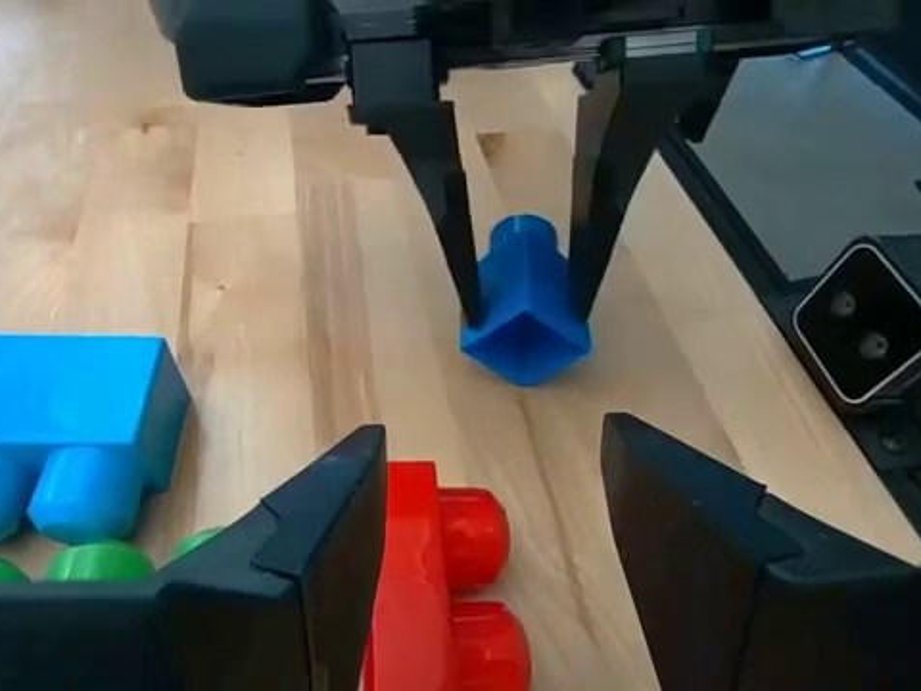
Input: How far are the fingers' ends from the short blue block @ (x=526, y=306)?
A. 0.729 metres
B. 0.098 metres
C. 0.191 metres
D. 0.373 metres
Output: B
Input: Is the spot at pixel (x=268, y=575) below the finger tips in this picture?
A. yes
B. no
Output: A
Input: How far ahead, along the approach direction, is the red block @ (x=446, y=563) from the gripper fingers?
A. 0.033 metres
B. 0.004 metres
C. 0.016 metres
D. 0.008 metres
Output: A
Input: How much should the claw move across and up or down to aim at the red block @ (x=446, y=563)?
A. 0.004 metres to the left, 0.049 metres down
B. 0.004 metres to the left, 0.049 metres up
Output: A
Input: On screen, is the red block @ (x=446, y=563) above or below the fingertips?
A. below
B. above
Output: A
